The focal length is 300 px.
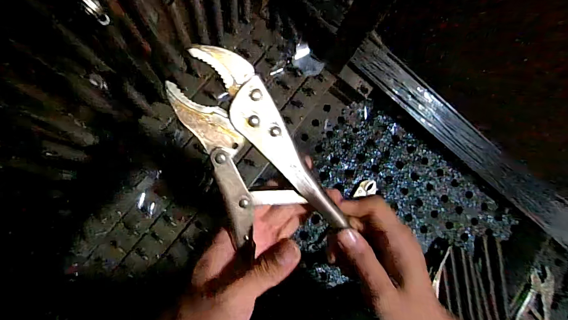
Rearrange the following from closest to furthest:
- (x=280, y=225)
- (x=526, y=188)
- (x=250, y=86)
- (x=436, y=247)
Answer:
(x=250, y=86) → (x=280, y=225) → (x=526, y=188) → (x=436, y=247)

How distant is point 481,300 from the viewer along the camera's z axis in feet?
2.450

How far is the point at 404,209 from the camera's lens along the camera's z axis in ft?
2.687

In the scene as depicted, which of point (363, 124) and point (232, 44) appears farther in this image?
point (363, 124)

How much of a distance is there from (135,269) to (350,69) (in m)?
0.658

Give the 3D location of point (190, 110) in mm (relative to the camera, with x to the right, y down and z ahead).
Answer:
(-62, -33, 200)

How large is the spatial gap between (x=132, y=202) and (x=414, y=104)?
0.697 metres

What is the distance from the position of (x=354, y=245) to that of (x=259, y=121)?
5.41 inches

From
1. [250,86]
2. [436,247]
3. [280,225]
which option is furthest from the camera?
[436,247]

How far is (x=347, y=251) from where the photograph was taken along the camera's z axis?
0.881ft

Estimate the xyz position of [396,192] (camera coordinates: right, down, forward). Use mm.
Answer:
(303, 87, 819)

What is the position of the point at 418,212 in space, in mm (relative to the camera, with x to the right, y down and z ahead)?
(361, 140, 816)

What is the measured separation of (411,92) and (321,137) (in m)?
0.247

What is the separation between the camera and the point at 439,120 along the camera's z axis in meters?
0.767

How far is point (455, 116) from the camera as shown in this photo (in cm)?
76.0

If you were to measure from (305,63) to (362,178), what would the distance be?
330 mm

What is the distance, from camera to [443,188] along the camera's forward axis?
32.38 inches

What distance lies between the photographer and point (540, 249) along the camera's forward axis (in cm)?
78.4

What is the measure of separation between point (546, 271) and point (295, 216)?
0.885m

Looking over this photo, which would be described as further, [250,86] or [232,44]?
[232,44]

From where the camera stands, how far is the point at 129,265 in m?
0.641

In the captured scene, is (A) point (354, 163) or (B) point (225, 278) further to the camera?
(A) point (354, 163)

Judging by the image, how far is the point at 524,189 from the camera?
2.383ft
